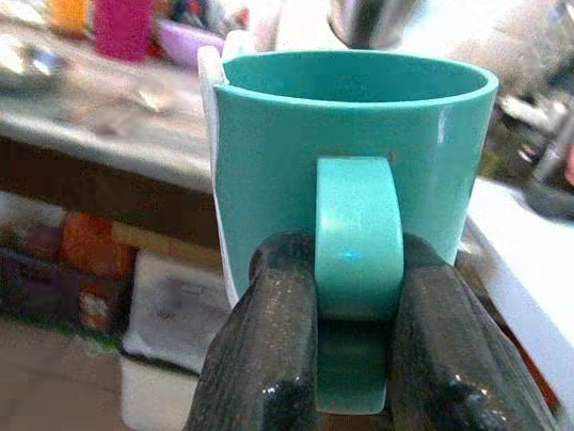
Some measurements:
If you measured from the camera, would the spot at (327, 38) or the spot at (355, 78) be closer? Tell me briefly.
=> Going with the spot at (355, 78).
I'm wondering how far the spot at (287, 175) is from the spot at (283, 322). I need it in centimeters. Tell me briefly.
=> About 4.3cm, straight-line.
How far back from the lens is the spot at (11, 129) in centimeters? Tell me briefly.
=> Close to 39.6cm.
What's the as-the-crow-flies distance from the spot at (365, 345) to the spot at (11, 129) in centimeters? Tell me briefly.
=> The distance is about 42.4cm.
camera to the spot at (365, 345) distance pls
I need it in centimeters. Tell me briefly.
=> It's about 7.9cm away.
